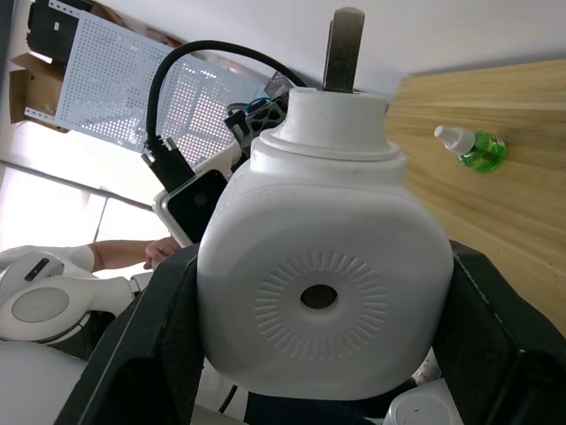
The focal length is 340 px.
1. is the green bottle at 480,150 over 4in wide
no
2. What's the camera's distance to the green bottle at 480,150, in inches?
Somewhere near 15.2in.
